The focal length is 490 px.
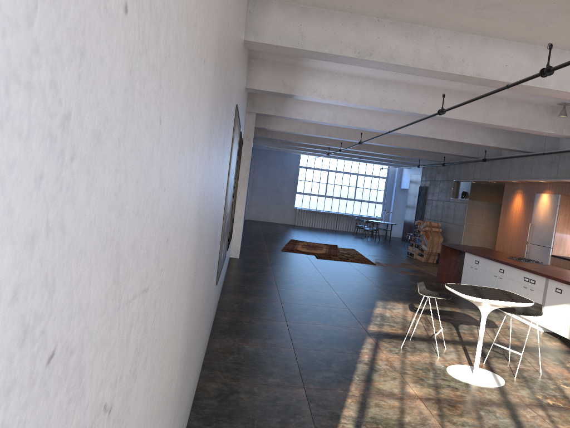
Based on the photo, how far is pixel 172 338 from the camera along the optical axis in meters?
2.12

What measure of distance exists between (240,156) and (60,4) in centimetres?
984

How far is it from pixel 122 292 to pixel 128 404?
0.40 meters

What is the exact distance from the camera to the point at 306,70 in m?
8.74

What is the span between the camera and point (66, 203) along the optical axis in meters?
0.68

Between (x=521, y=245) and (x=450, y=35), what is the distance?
26.5 ft

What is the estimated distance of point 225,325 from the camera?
6232 mm

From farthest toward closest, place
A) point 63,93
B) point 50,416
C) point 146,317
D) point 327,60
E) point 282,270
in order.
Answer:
point 282,270 > point 327,60 > point 146,317 > point 50,416 > point 63,93

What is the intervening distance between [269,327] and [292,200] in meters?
18.7

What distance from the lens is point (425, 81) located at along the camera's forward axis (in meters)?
8.67

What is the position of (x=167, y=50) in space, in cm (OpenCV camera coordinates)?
(-36, -45, 127)

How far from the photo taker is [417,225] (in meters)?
17.0

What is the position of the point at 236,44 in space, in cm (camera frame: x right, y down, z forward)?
(-61, -157, 430)

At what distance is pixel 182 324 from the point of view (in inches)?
96.6

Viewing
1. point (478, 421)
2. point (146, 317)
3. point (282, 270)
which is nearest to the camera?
point (146, 317)

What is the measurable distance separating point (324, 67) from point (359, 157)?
1317 centimetres

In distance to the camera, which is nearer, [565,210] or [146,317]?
[146,317]

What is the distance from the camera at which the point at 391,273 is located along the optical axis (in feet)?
40.7

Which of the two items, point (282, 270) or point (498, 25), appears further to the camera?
point (282, 270)

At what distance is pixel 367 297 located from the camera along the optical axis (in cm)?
912

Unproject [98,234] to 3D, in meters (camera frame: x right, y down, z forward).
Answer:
(-0.36, 0.02, 0.85)

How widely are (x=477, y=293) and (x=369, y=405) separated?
180 centimetres

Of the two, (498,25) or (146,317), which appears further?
(498,25)
